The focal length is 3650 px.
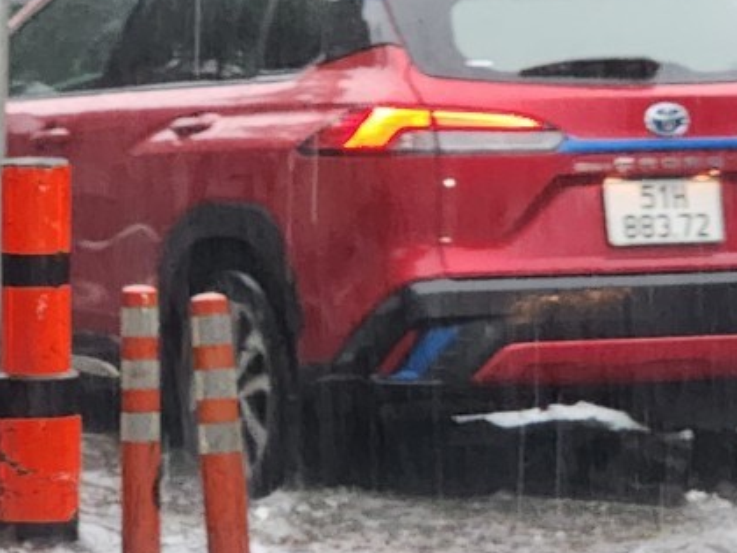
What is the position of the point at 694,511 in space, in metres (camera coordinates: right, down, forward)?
(0.92, 0.67, 10.30)

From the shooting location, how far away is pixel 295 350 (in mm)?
10277

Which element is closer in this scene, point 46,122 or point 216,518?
point 216,518

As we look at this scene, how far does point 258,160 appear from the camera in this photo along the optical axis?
10.4 m

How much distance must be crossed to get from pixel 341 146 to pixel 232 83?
0.91m

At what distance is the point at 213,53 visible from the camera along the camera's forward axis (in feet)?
36.2

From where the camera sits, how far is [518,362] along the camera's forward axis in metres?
9.86

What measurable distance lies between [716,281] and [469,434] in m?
2.19

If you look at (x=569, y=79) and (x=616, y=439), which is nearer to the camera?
(x=569, y=79)

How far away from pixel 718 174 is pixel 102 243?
2128mm

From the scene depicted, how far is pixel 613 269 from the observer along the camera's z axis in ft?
32.7

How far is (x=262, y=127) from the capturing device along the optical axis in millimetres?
10414

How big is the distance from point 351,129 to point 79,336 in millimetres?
1880

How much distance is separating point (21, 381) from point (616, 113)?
191 cm

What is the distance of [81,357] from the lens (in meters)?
11.0

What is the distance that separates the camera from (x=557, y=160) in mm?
9911

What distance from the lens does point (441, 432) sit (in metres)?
12.0

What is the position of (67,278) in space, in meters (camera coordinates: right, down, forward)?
(-0.74, 0.00, 9.00)

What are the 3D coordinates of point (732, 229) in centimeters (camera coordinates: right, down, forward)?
(101, -13, 1013)

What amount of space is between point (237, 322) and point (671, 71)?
1487 millimetres

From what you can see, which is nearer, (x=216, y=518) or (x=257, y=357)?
(x=216, y=518)
